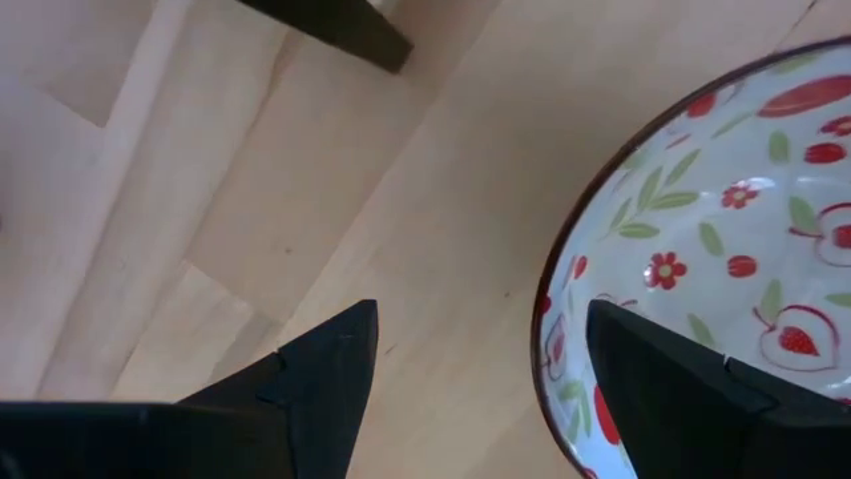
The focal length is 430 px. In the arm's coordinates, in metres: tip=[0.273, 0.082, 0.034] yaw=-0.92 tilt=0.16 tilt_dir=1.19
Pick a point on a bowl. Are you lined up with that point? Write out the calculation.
Bowl: at (705, 238)
Going straight down, the gripper lands at: (468, 276)
Gap right in the picture ≈ 0.075 m
Gap up in the picture ≈ 0.014 m
Picture right, in the arm's axes = (cos(yaw), sin(yaw)) = (cos(-0.92), sin(-0.92)) = (0.606, -0.796)
Picture up, in the arm's axes = (-sin(yaw), cos(yaw)) = (0.796, 0.606)
Move = gap right × picture right + gap up × picture up = 0.075 × (0.606, -0.796) + 0.014 × (0.796, 0.606) = (0.057, -0.051) m
Target = tip + move = (0.273, 0.082) + (0.057, -0.051) = (0.330, 0.031) m
Distance to move = √(0.057² + (-0.051)²) = 0.076 m
Lined up (within 0.02 m)? 0.076 ≥ 0.02, so no
